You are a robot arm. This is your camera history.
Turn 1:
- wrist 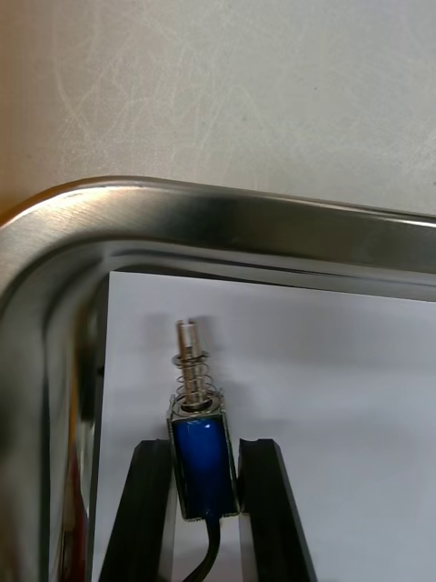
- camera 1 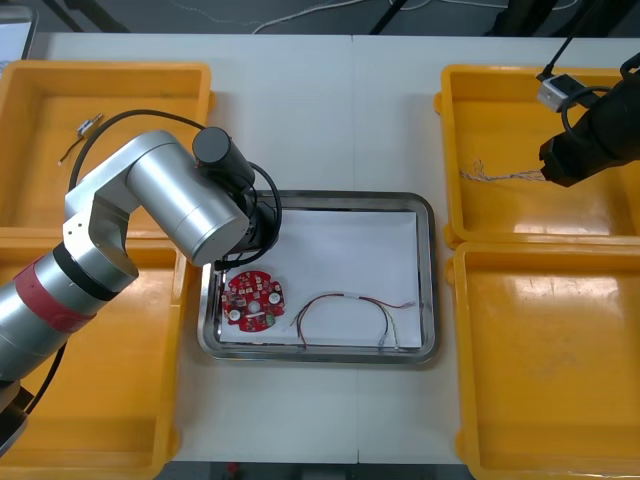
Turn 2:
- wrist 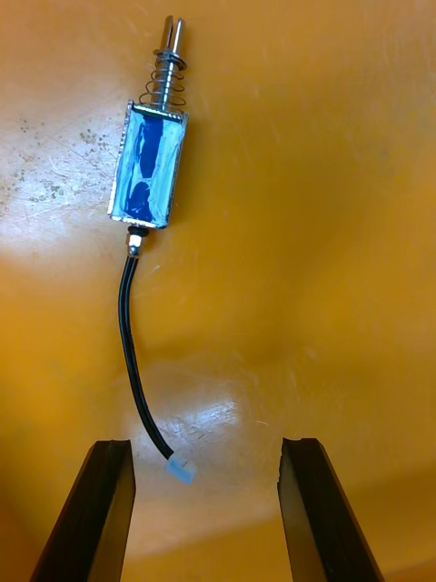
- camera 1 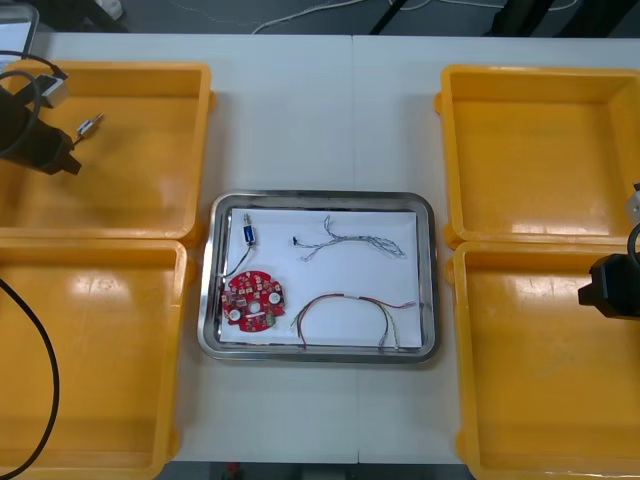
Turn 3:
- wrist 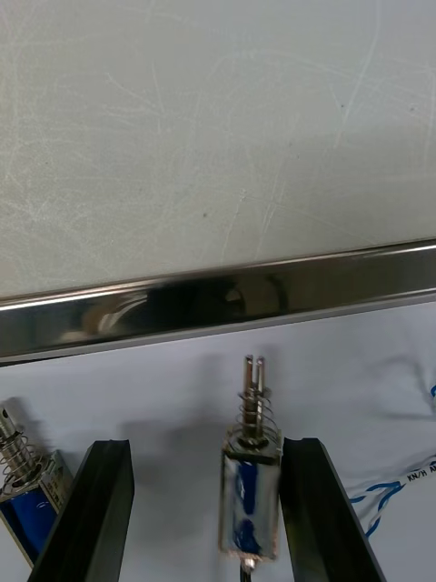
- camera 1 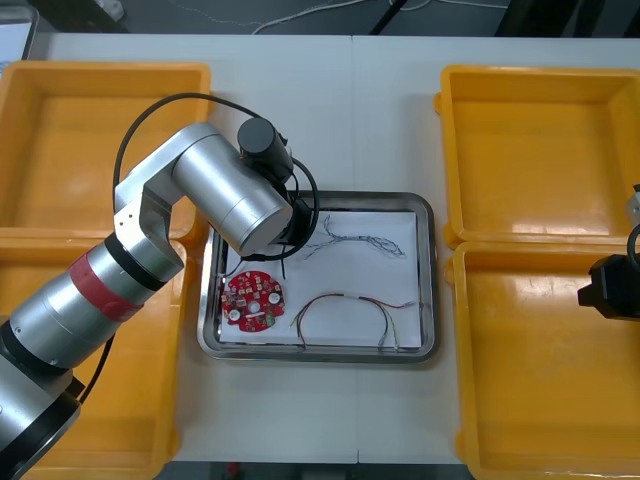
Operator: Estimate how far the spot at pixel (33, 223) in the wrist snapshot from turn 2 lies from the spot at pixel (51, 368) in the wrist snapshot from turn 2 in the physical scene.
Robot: 0.049m
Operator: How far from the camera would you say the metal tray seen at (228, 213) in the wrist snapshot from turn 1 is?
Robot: 0.068m
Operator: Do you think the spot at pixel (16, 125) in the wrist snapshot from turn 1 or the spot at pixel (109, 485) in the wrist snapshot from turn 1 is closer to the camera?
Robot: The spot at pixel (16, 125) in the wrist snapshot from turn 1
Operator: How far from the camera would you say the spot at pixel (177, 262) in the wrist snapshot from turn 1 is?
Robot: 0.096m
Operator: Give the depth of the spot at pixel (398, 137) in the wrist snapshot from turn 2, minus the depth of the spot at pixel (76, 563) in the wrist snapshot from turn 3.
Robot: 0.041m
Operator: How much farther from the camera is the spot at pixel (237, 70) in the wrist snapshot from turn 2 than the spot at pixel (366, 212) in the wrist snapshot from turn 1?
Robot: 0.028m
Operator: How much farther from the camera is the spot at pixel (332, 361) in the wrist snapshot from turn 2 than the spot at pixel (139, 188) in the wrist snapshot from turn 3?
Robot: 0.027m
